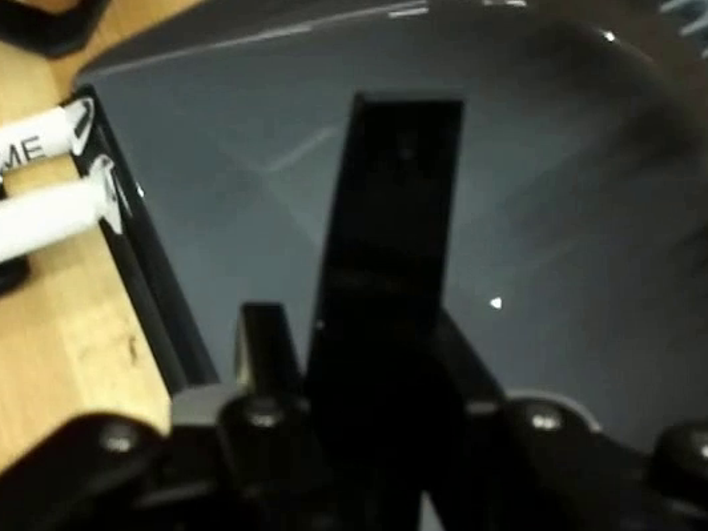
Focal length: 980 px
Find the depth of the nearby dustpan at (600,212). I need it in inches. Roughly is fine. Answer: Approx. 13 in.
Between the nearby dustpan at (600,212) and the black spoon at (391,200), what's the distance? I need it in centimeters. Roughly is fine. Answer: Approx. 21 cm.
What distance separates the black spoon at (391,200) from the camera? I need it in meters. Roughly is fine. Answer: Approx. 0.15 m.
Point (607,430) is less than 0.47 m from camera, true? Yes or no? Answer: Yes.
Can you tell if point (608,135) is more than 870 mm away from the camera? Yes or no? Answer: No.
